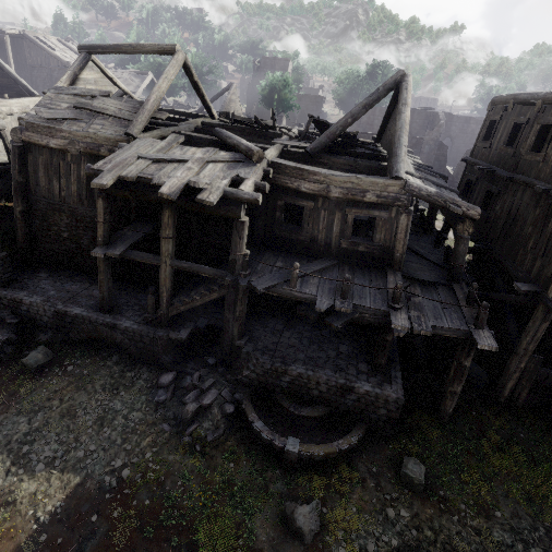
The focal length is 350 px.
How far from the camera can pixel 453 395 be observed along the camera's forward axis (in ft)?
36.3

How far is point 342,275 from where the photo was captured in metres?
11.6

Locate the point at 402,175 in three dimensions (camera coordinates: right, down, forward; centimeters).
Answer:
(389, -316, 1071)

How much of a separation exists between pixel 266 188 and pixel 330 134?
462cm

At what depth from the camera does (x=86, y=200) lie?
518 inches

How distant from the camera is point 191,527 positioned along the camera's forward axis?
8.99m

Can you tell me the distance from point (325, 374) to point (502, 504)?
18.2ft

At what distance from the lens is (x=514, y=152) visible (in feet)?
44.2

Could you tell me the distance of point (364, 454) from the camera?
35.0ft

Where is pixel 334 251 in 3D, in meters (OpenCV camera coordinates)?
(2.02, -0.90, 12.20)

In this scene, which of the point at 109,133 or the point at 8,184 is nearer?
the point at 109,133

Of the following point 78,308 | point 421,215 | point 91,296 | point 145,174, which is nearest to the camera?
point 145,174

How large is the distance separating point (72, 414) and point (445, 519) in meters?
10.8

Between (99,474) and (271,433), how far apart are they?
186 inches

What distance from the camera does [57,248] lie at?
570 inches

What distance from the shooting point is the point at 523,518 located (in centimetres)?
983

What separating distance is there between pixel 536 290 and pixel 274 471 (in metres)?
9.29

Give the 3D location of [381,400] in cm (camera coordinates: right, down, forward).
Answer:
(304, 357, 1056)

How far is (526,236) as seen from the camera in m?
12.0

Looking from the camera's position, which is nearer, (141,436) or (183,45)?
(141,436)

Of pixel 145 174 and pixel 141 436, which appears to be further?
pixel 141 436

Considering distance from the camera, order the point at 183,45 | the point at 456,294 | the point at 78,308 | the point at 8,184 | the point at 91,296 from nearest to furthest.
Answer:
the point at 456,294 < the point at 78,308 < the point at 91,296 < the point at 8,184 < the point at 183,45

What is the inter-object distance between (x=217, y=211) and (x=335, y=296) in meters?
4.29
